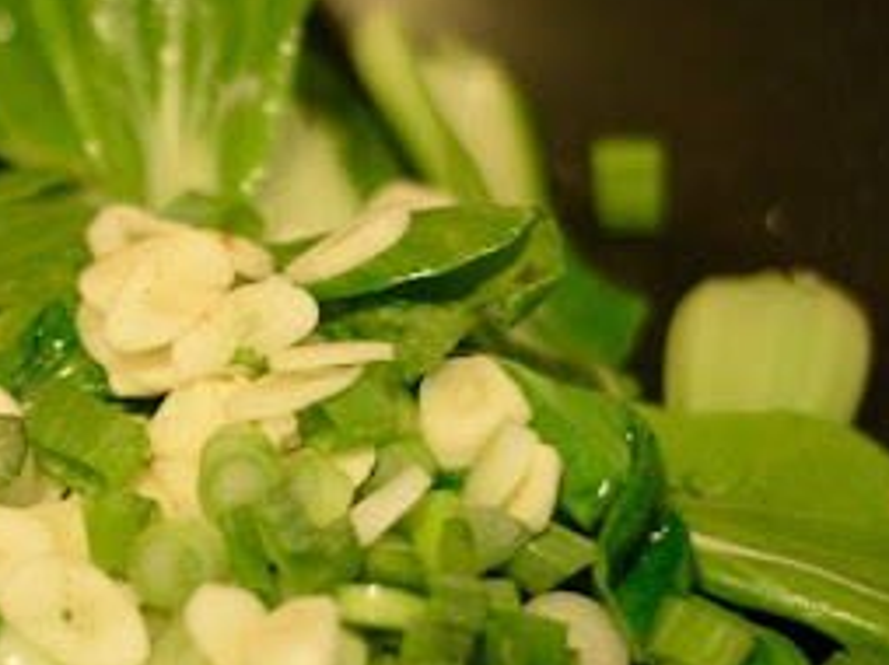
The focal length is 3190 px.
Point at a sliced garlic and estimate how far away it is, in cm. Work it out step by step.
Location: (75, 614)
Edge pixels: (8, 579), (148, 652)
Apparent size = sqrt((148 - 8)**2 + (652 - 579)**2) = 158 px
Physical size ~ 2.0 cm
Depth = focal length * physical size / apparent size = 3190 * 2.0 / 158 = 40.4 cm
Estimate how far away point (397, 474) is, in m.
0.428
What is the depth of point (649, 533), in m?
0.439
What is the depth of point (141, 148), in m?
0.505
